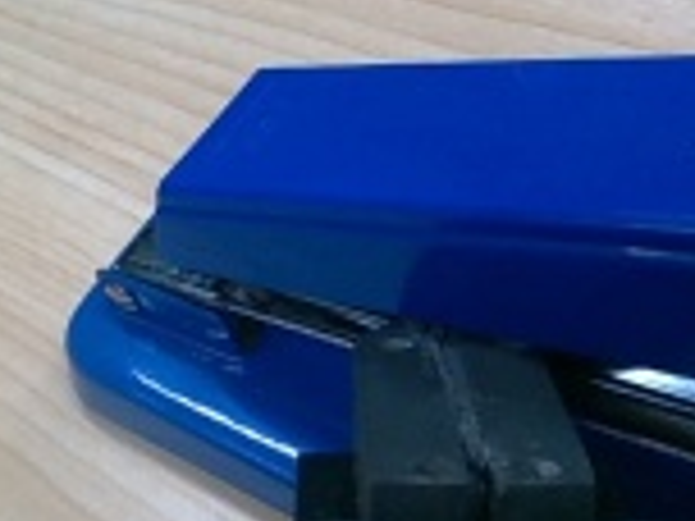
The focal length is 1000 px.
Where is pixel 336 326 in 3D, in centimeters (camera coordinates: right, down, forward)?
(-0.1, 0.7, 10.1)

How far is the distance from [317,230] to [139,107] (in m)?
0.104

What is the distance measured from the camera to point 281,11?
0.636 feet

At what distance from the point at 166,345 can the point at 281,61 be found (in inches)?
3.18

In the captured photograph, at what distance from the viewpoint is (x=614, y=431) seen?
90 mm

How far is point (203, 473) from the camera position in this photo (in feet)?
0.414

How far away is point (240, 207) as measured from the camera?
92 mm

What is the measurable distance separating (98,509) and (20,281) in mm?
46

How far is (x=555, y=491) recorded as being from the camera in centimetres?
7.4

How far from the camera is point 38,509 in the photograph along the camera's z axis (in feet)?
0.426

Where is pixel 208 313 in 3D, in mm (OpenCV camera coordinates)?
(-16, 6, 112)

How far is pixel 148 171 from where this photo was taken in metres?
0.170

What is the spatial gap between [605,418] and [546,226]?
0.025 metres

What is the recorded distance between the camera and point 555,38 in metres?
0.176

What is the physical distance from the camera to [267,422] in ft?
0.336

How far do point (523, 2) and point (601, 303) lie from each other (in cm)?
12.0

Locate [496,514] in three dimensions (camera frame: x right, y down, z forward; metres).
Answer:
(0.011, 0.019, 0.074)
